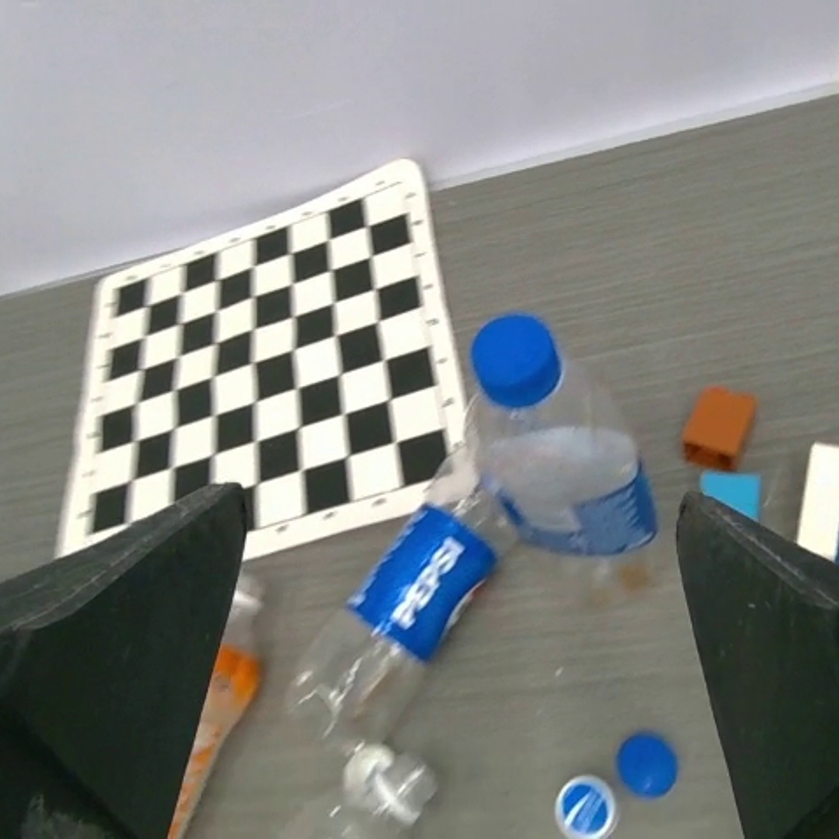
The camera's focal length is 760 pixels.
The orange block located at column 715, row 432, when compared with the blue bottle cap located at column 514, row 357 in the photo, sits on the right.
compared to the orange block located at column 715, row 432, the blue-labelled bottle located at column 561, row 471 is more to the left in this shot.
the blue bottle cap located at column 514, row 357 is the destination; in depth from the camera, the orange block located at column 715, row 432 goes closer
